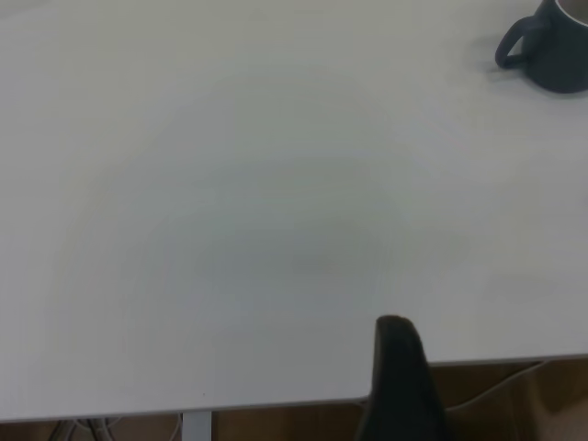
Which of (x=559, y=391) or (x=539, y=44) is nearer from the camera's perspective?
(x=539, y=44)

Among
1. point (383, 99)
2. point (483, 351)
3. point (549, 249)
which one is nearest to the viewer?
point (483, 351)

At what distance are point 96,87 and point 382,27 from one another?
0.30 meters

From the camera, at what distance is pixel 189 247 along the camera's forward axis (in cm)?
50.3

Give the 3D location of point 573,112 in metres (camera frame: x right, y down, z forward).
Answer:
(0.268, -0.113, 0.558)

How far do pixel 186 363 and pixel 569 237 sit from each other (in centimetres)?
34.9

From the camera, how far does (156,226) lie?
512mm

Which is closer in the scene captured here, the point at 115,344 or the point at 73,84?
the point at 115,344

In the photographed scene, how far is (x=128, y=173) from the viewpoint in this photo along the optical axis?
53.5 cm

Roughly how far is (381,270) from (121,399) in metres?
0.24

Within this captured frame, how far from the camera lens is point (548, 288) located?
1.587 ft

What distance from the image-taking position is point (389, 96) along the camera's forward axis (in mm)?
568

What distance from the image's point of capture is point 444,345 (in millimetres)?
465

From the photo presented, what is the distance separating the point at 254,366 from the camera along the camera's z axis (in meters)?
0.46

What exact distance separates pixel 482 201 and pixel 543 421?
821mm

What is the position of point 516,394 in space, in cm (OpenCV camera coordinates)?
(44.6, 34.6, 117.1)

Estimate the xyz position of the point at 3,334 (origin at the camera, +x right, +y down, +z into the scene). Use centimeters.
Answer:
(-24.7, 9.0, 47.4)

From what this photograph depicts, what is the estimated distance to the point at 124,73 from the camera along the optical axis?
58.1cm

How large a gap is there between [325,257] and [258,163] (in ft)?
0.38

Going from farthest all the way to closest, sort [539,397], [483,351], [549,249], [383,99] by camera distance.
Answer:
[539,397] > [383,99] > [549,249] > [483,351]

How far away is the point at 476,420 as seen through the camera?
115.3cm

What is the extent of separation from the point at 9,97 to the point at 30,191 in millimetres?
115
